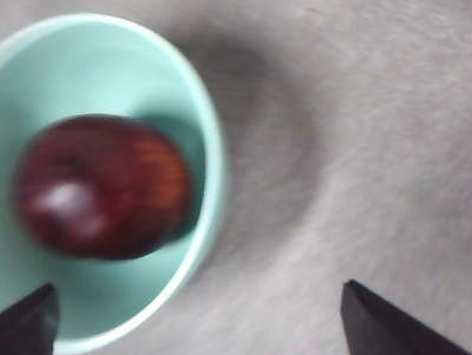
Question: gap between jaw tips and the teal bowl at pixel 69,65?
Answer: roughly 132 mm

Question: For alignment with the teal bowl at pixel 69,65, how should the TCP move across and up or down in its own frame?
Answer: 54 mm to the left, then 34 mm up

